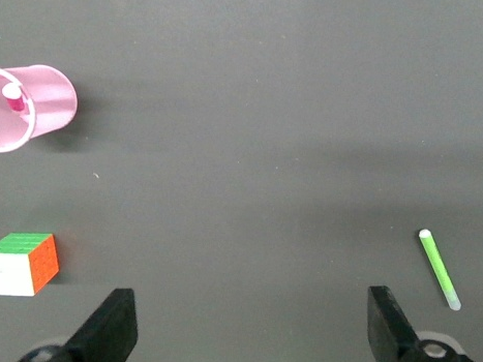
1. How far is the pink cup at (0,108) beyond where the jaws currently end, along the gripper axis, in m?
about 0.30 meters
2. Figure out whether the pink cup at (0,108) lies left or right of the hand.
left
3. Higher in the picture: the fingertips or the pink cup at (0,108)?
the pink cup at (0,108)
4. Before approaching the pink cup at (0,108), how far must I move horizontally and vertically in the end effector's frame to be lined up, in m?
0.31 meters to the left and 0.10 meters up
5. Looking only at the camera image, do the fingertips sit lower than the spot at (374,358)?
no
